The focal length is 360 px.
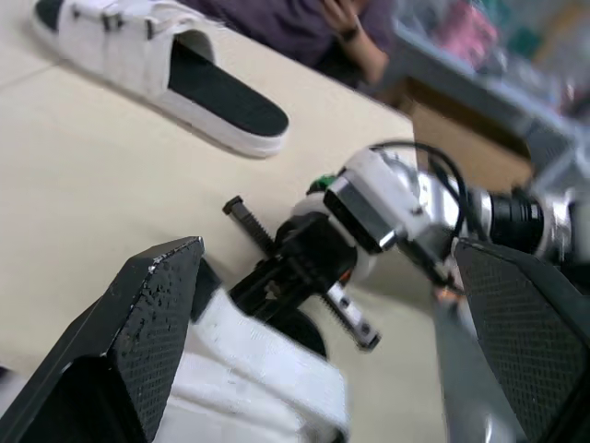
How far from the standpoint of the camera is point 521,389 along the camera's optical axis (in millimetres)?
73

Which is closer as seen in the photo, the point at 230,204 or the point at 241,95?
the point at 230,204

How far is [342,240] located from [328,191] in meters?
0.035

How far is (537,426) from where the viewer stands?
0.067 metres

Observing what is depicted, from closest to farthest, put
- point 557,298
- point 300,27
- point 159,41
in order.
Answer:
point 557,298 → point 159,41 → point 300,27

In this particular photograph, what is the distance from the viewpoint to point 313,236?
21.6 cm

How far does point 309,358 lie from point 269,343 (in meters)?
0.021

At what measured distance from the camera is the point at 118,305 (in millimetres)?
65

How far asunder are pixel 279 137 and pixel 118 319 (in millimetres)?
320

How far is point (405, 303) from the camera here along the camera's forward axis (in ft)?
1.009

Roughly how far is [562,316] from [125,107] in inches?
14.18

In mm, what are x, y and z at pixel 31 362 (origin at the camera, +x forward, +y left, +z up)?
(172, 126, -66)

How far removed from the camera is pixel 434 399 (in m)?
0.255

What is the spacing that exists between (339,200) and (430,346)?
0.170 meters

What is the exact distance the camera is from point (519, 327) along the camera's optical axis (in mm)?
73

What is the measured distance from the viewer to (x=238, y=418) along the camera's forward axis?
0.445 ft

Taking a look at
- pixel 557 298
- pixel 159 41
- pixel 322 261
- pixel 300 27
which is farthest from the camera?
pixel 300 27

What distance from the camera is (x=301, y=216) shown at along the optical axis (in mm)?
241

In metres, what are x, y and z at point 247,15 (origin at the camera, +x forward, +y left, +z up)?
(0.884, 0.120, 0.509)

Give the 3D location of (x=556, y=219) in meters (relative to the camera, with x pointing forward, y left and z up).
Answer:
(0.295, -0.213, 0.003)

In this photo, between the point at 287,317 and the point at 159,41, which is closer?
the point at 287,317

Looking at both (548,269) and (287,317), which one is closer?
(548,269)

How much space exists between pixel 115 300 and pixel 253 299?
155 millimetres
